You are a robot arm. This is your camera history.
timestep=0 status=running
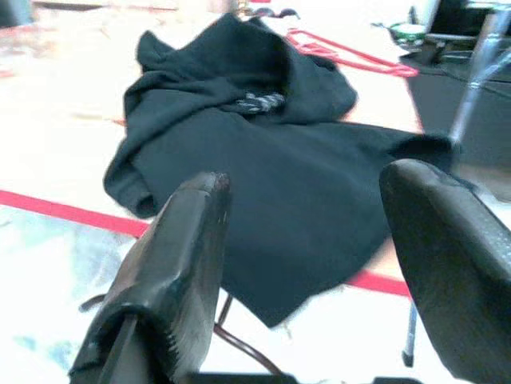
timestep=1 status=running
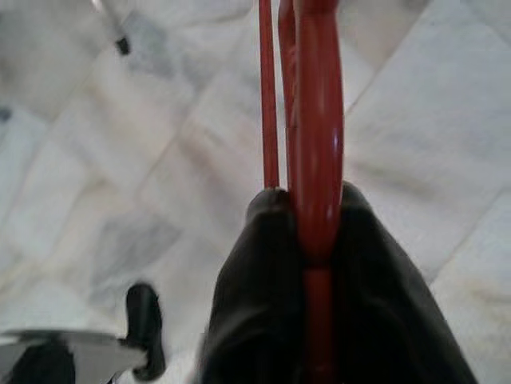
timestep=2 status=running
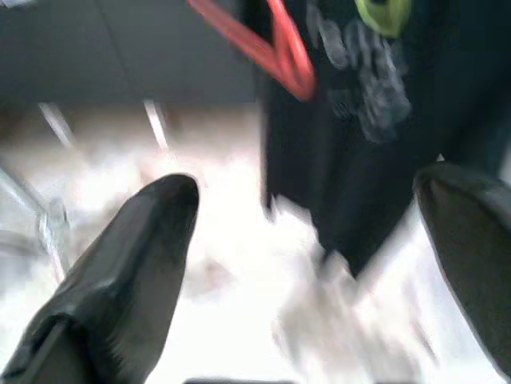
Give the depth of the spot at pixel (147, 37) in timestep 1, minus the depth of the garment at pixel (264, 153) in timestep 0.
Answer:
510 millimeters.
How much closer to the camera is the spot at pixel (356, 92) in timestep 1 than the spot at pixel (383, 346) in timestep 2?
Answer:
104 millimeters.
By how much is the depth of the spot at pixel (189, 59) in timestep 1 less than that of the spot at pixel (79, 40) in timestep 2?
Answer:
185 millimeters.
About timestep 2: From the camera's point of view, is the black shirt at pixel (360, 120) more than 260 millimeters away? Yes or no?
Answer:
Yes.
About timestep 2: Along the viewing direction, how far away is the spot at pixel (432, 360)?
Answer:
760 millimeters.
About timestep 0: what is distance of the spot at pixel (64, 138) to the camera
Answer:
312 millimeters.
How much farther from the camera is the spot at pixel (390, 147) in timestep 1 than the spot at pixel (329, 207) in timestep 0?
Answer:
449 millimeters.
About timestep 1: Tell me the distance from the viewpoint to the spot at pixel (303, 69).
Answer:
66 millimeters.
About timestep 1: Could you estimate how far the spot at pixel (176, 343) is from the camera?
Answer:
673 millimeters.
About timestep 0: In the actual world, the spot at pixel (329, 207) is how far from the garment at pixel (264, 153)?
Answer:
67 millimeters.
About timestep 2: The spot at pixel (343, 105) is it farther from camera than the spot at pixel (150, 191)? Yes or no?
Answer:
Yes.
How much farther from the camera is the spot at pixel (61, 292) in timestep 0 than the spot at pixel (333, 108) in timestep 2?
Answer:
590 millimeters.
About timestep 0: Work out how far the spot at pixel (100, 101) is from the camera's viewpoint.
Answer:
397 millimeters.
